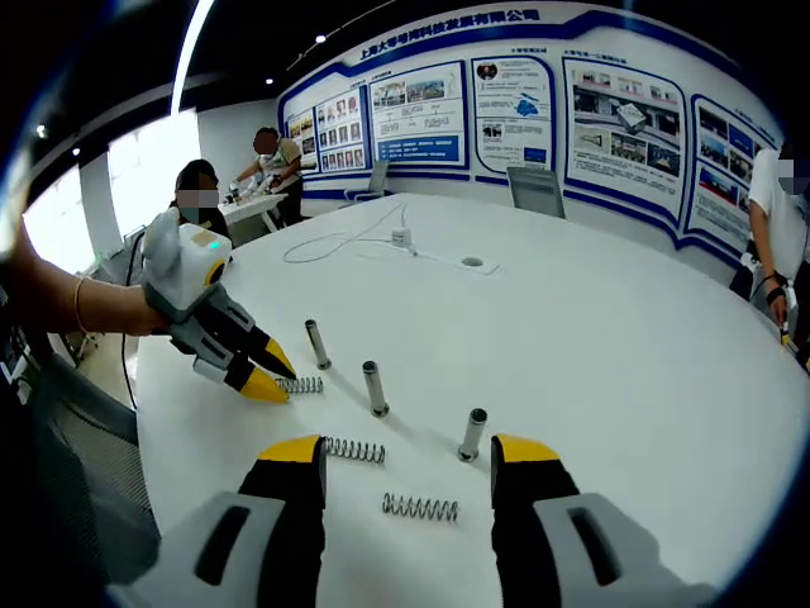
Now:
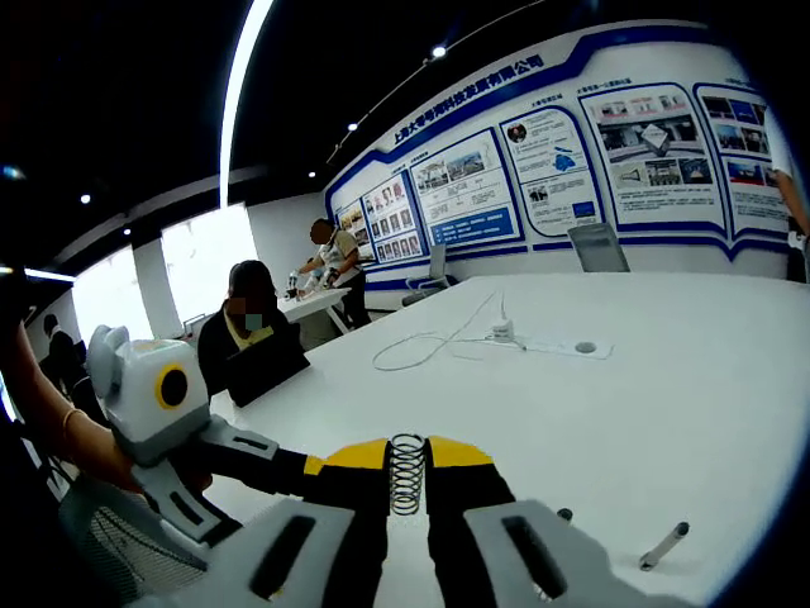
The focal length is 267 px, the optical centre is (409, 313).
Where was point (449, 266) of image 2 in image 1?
[389, 182]
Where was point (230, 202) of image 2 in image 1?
[182, 108]
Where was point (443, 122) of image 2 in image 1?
[415, 46]
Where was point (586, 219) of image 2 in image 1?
[535, 164]
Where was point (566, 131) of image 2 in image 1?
[538, 81]
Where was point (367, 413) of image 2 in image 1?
[267, 295]
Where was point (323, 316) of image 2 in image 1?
[258, 220]
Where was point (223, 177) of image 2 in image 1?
[177, 88]
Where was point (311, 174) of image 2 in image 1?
[269, 80]
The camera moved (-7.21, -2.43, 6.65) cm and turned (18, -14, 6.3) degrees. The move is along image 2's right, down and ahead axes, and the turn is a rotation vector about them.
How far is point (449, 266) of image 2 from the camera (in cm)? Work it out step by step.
Match in image 1: (389, 182)
Lens distortion: too large to triangulate
Depth by eye ≈ 291.5 cm
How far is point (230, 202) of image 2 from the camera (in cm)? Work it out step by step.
Match in image 1: (182, 108)
Lens distortion: too large to triangulate
Depth by eye ≈ 353.9 cm
